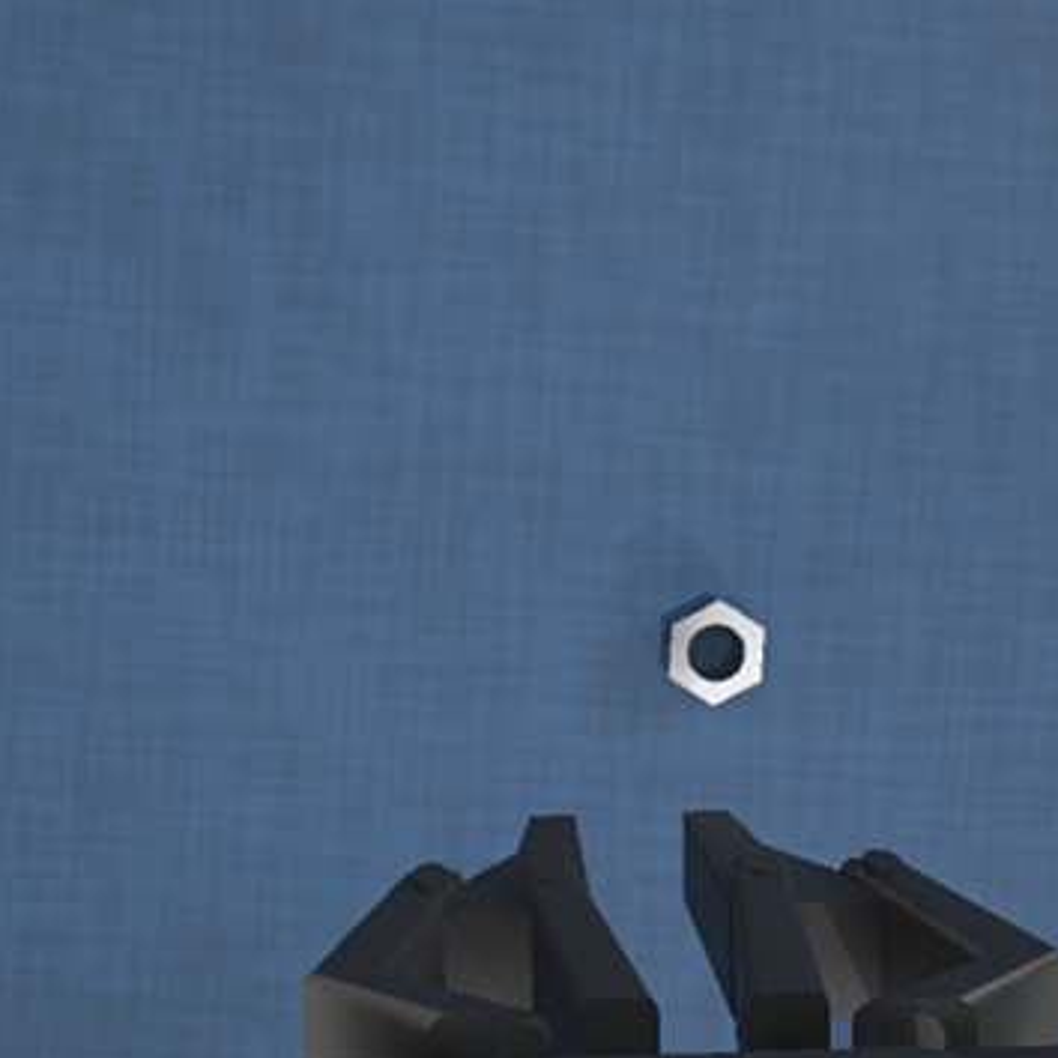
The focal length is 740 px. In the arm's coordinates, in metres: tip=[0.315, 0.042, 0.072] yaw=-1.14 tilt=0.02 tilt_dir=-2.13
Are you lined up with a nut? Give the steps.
Nut: at (727, 667)
Spot straight below the gripper: (588, 727)
Offset right in the picture ≈ 0.030 m
Offset up in the picture ≈ 0.015 m
Picture right, in the arm's axes = (cos(yaw), sin(yaw)) = (cos(-1.14), sin(-1.14)) = (0.418, -0.909)
Picture up, in the arm's axes = (-sin(yaw), cos(yaw)) = (0.909, 0.418)
Move = offset right * picture right + offset up * picture up = 0.030 * (0.418, -0.909) + 0.015 * (0.909, 0.418) = (0.026, -0.021) m
Target = tip + move = (0.315, 0.042) + (0.026, -0.021) = (0.341, 0.021) m
Distance to move = sqrt(0.026^2 + (-0.021)^2) = 0.033 m
Lined up (within 0.02 m)? 0.033 >= 0.02, so no
